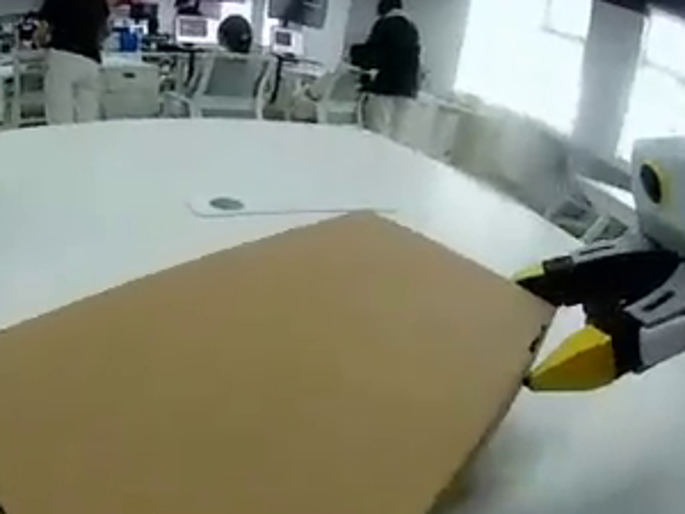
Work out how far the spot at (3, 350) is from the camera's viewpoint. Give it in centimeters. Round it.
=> 13 centimetres
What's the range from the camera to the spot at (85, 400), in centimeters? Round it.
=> 12 centimetres
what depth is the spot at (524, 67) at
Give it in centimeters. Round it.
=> 441 centimetres
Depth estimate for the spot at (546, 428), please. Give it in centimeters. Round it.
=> 33 centimetres
